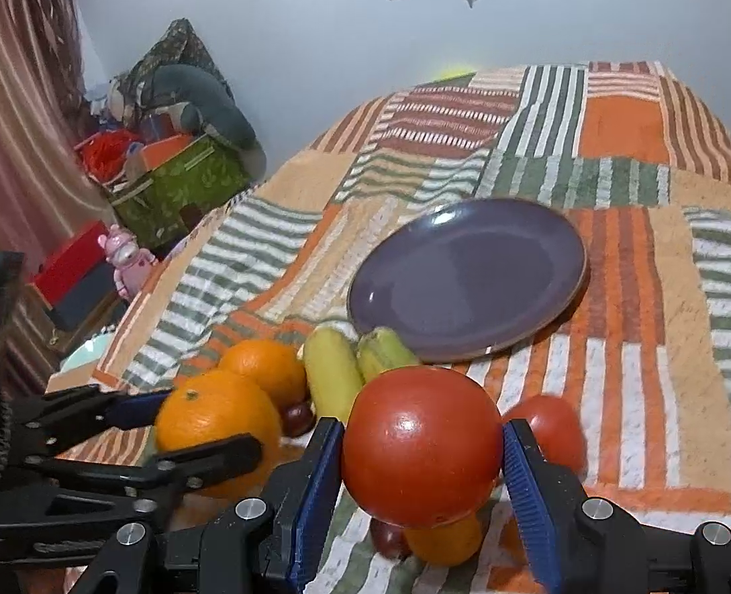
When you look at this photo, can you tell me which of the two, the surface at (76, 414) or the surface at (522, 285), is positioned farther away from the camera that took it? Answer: The surface at (522, 285)
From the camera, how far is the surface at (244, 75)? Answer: 1.46 metres
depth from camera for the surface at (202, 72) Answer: 1.40 metres
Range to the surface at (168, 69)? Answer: 1.36 metres
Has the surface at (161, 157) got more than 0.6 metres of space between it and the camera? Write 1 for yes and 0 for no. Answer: 1
